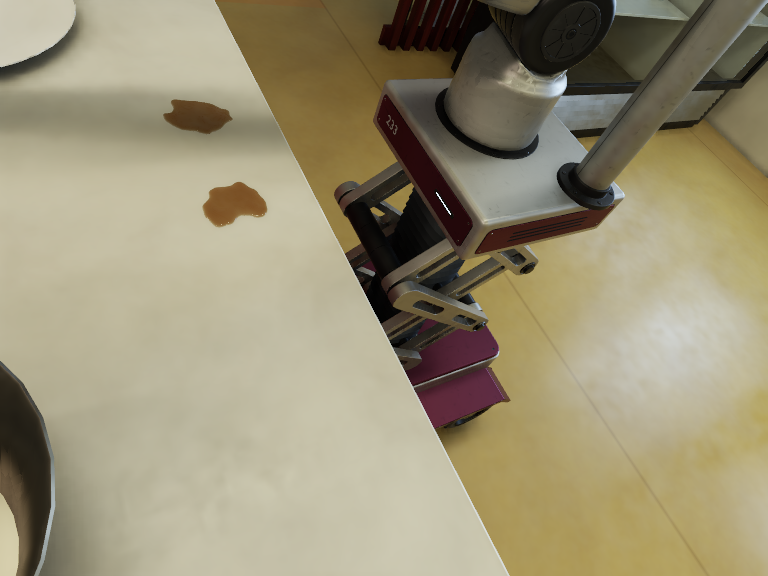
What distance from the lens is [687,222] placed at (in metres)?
2.517

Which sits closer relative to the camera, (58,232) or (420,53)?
(58,232)

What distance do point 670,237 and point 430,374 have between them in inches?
68.85

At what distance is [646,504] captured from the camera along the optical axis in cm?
152.6

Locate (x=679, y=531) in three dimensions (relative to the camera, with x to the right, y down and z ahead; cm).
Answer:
(87.6, 72.2, 150.6)

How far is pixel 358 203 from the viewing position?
3.036ft

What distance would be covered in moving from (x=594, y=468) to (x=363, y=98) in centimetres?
176.5

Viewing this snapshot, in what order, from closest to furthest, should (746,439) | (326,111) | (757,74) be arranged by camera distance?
(746,439), (326,111), (757,74)

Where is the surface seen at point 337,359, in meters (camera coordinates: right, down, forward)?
(-0.045, 0.070, 0.497)

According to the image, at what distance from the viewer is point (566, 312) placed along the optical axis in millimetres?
1899

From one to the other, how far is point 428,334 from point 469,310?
144 millimetres

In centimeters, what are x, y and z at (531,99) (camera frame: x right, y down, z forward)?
(19.1, -24.4, 65.7)

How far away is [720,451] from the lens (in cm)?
173.0

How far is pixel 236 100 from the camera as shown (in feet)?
2.217

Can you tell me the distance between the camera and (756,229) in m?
2.679

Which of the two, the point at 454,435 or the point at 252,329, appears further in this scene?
the point at 454,435

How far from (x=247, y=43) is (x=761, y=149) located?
301.5cm

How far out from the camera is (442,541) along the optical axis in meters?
0.427

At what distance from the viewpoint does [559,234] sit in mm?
761

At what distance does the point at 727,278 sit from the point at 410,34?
1931mm

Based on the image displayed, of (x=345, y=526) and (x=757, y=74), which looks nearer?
(x=345, y=526)

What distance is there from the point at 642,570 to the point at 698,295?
1270 millimetres

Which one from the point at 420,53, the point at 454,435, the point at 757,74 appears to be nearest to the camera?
the point at 454,435
